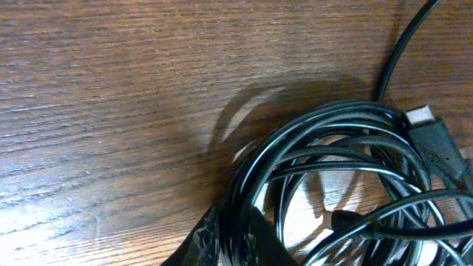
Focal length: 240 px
* **end effector to the silver connector seen at column 419, row 115 axial (millimeters):** 22
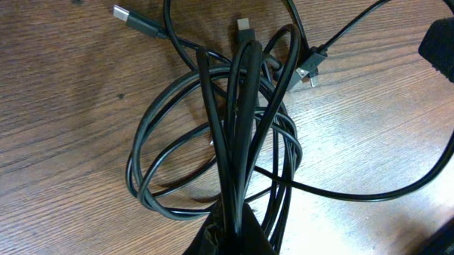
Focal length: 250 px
* **end effector to the silver connector seen at column 120, row 12 axial (millimeters):** 66
